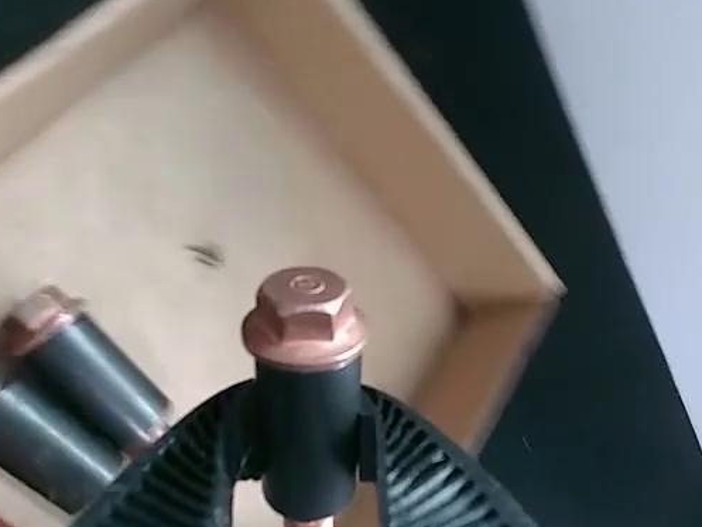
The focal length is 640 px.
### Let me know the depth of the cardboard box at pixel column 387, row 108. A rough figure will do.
Roughly 8 in.

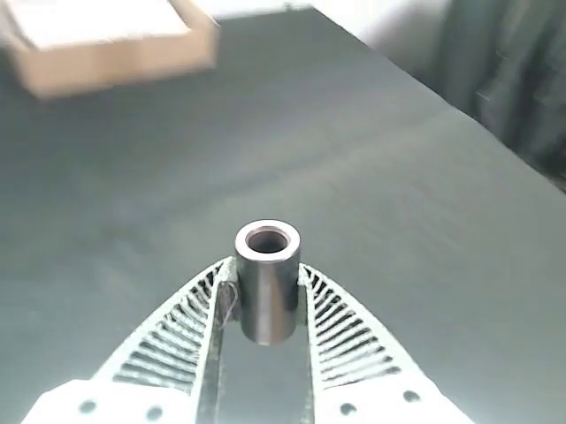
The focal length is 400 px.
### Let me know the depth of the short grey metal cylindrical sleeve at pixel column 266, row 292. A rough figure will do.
Roughly 5 in.

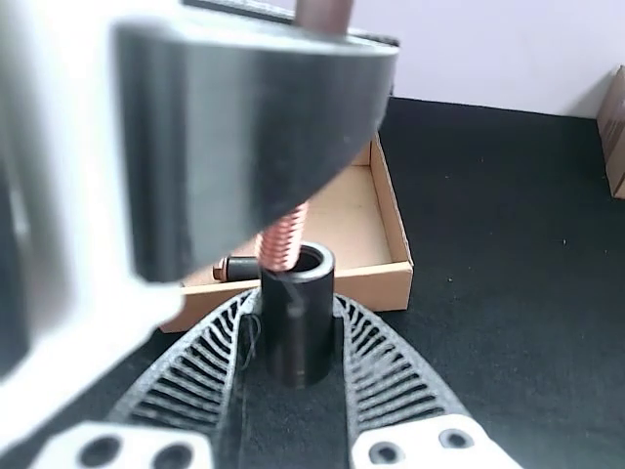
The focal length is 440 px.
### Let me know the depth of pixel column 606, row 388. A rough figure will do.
Roughly 9 in.

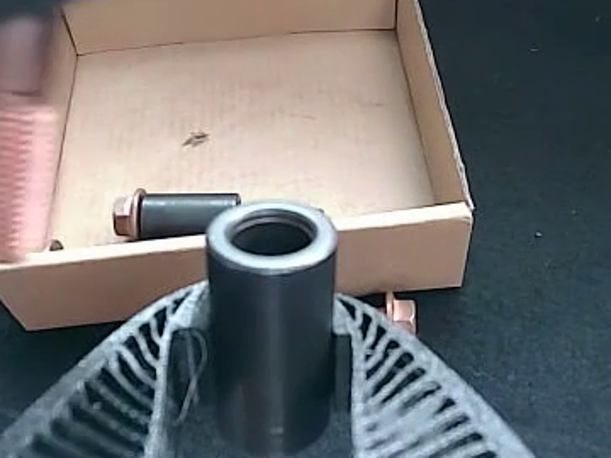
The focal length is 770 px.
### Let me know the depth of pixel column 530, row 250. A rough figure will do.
Roughly 11 in.

